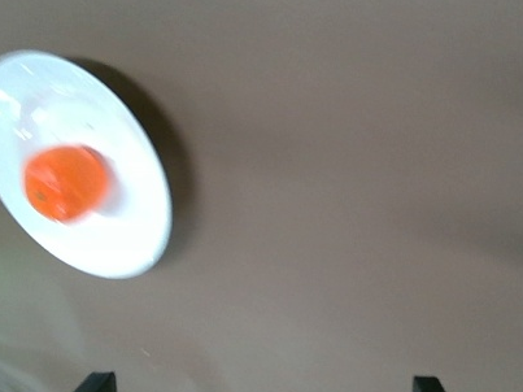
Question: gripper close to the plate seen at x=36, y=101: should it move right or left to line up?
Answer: left

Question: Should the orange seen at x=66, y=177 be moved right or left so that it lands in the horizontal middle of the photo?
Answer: right

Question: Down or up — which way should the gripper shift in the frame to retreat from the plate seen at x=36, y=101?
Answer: down

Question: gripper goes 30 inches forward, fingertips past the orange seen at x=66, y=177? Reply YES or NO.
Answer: YES

